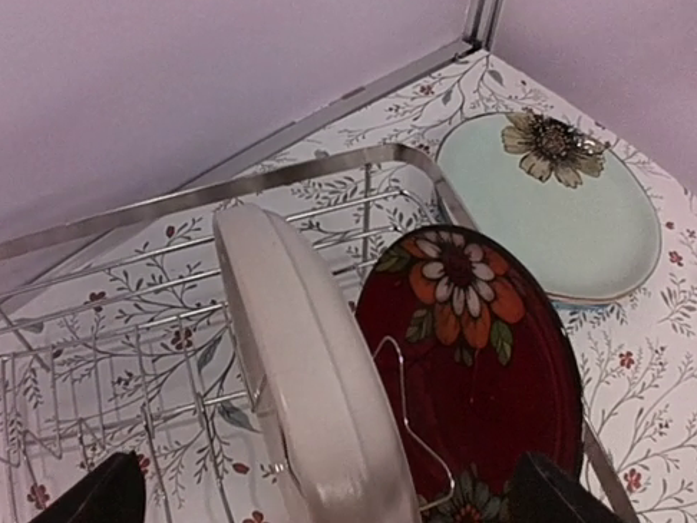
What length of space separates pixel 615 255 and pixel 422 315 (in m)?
0.20

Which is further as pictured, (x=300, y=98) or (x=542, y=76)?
(x=542, y=76)

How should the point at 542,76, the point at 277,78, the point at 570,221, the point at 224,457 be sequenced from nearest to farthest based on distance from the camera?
the point at 224,457
the point at 570,221
the point at 277,78
the point at 542,76

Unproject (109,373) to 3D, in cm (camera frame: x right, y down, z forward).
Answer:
(-15.9, 7.7, 29.6)

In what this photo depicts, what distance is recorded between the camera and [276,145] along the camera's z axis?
16.71 inches

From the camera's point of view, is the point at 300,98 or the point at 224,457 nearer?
the point at 224,457

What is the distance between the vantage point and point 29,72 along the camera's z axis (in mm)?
240

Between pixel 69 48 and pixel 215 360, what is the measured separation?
223 mm

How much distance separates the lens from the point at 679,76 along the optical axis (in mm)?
412

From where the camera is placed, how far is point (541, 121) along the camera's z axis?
414 mm

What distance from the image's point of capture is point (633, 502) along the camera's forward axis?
0.859 ft

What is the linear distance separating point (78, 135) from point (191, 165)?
0.382 ft

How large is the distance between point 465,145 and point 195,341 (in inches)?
10.29

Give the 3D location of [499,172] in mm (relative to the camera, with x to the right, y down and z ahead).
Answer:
(126, -73, 388)

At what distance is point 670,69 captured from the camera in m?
0.42

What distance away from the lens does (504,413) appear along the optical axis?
0.19 meters

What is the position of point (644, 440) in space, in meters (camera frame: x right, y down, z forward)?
(0.207, 0.127, 0.286)

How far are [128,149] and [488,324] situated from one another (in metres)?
0.29

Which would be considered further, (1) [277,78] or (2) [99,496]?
(1) [277,78]

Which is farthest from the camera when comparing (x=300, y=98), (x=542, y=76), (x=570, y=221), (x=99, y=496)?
(x=542, y=76)

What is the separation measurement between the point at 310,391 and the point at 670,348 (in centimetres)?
34.6

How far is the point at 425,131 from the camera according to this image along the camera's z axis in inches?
17.37

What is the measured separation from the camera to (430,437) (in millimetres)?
225
